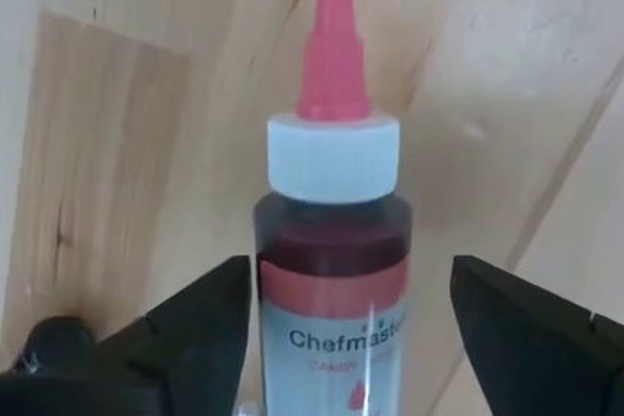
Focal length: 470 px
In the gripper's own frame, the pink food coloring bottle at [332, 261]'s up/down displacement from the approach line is 1.2 cm up.
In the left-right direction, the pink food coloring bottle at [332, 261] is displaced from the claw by 0.6 cm left.
